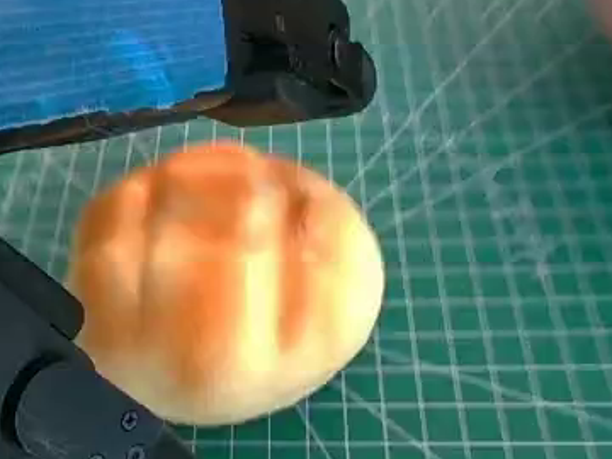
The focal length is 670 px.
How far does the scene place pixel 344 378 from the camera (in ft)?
0.583

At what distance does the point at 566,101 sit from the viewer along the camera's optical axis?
0.229m

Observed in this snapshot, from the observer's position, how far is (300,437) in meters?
0.169

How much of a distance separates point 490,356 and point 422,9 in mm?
139

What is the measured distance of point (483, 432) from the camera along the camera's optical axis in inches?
6.70

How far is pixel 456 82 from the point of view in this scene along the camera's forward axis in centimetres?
23.5

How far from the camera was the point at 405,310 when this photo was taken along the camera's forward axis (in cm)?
18.8

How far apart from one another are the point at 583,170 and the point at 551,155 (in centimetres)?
1.0

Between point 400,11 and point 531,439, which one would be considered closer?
point 531,439

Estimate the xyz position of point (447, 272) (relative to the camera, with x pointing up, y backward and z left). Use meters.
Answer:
(-0.012, -0.194, -0.039)

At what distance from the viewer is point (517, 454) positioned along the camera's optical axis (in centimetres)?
16.7

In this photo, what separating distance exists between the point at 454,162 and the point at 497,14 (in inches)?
2.88

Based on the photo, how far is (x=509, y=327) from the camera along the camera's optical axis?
186mm

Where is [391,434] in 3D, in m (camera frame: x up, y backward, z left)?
(-0.051, -0.170, -0.021)

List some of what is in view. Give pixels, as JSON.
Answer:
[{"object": "bun", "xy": [228, 279]}]

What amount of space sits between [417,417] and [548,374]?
0.117 ft

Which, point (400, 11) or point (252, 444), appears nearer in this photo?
point (252, 444)
